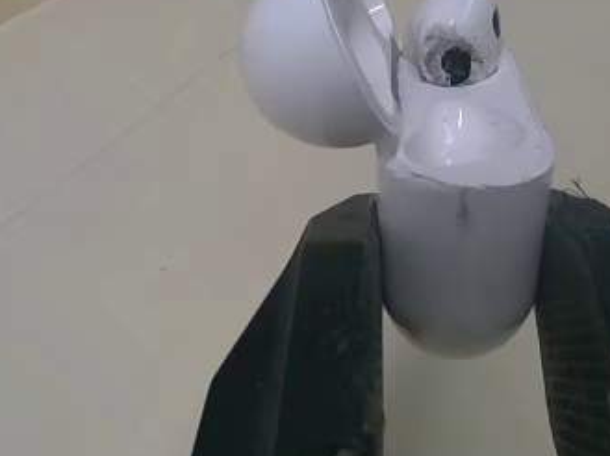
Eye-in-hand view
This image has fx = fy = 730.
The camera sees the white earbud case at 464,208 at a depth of 7.5 centimeters.
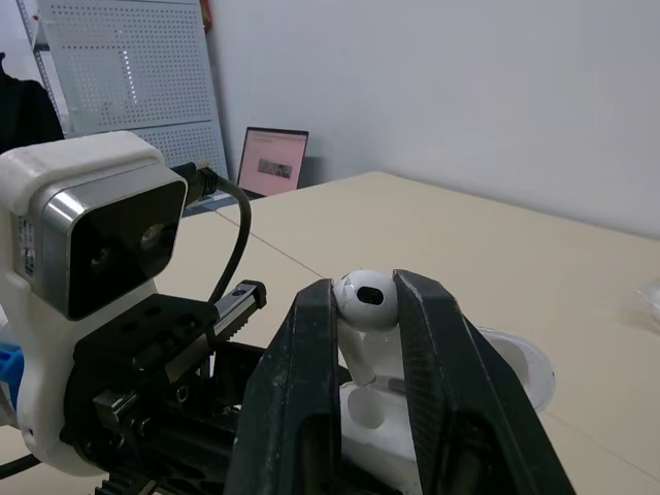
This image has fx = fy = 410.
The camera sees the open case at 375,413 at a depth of 10.1 centimeters.
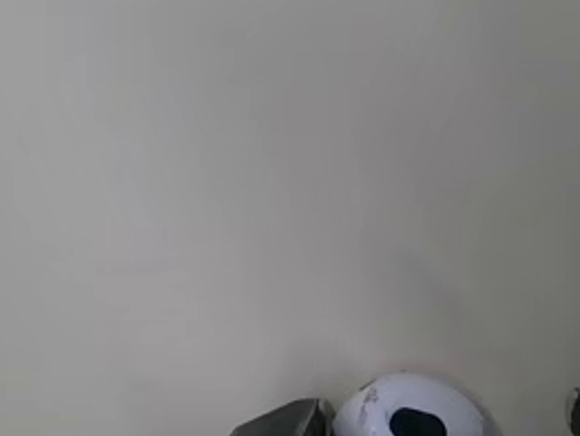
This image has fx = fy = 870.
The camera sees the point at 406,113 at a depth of 10.6 centimeters.
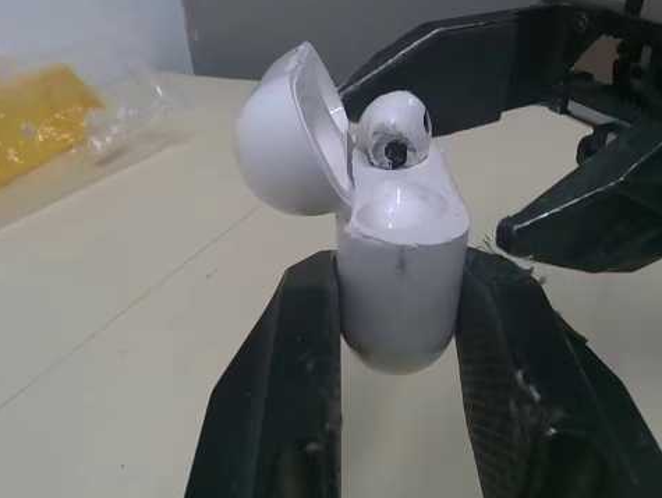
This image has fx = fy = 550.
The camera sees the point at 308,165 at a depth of 7.8 centimeters.
